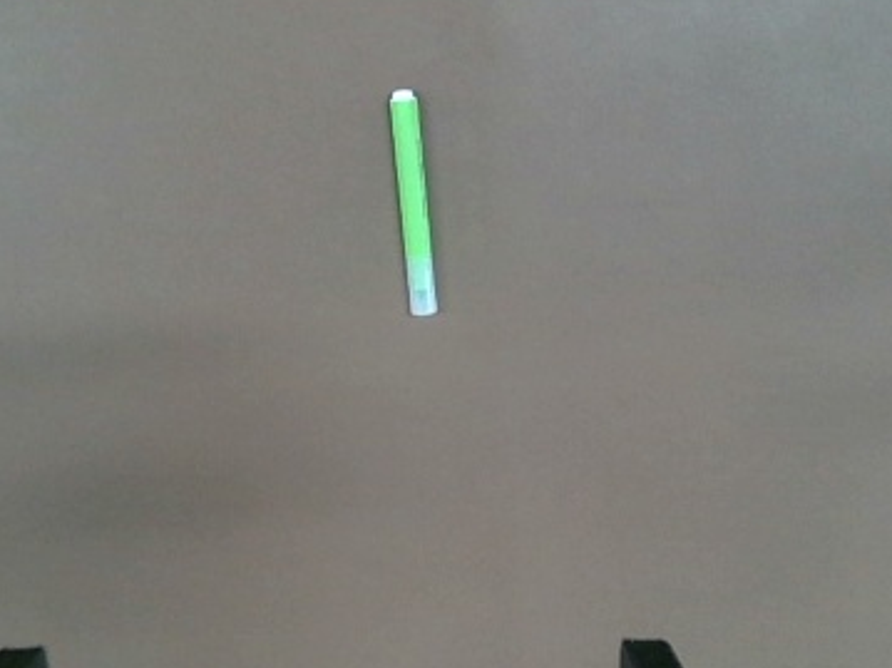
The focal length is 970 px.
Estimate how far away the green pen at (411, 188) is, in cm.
57.4
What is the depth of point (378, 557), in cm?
61.1
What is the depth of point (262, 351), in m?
0.589
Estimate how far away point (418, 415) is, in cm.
59.5
